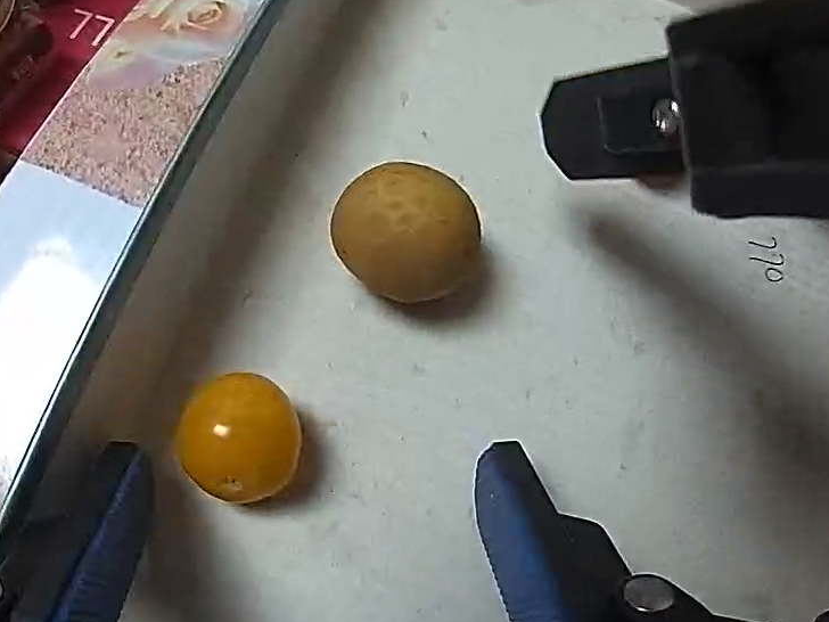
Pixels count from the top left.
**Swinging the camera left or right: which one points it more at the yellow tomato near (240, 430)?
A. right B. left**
B.

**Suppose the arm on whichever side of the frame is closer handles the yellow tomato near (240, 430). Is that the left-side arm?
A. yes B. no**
A.

